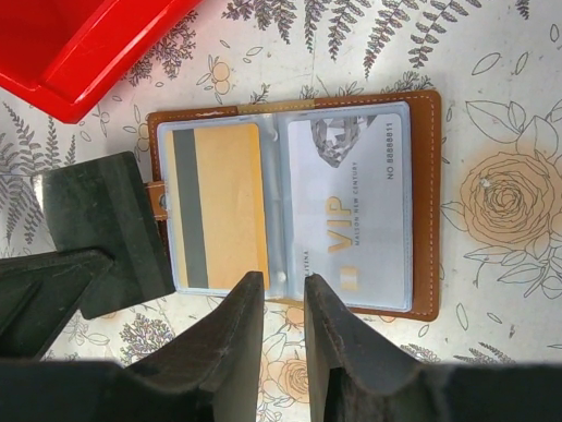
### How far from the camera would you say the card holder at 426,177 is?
~20.6 centimetres

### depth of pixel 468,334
~21.4 centimetres

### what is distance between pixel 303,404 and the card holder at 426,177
~14.2 centimetres

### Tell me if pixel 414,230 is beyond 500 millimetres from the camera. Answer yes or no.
no

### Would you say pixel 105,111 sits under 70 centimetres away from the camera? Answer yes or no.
yes

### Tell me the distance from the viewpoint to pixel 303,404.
~25.8 centimetres

